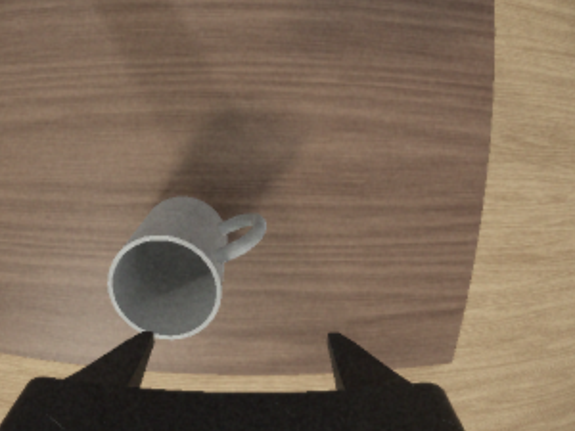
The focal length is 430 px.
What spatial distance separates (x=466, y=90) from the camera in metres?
0.351

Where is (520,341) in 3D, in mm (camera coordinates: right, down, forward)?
(862, 476, 1405)

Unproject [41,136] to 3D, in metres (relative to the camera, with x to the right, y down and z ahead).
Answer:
(-0.210, -0.065, 0.324)

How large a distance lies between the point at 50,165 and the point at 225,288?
0.614 ft

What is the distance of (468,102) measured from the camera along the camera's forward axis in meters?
0.354

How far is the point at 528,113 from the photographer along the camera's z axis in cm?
117.7

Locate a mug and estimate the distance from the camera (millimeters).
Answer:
(173,272), 363 millimeters

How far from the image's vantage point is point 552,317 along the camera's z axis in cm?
139.6

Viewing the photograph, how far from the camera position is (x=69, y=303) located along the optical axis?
0.366 meters

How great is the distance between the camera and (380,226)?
37.5 cm

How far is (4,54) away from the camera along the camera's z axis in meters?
0.300

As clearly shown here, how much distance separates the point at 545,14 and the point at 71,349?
1.468 meters

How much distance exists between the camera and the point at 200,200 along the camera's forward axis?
0.353m
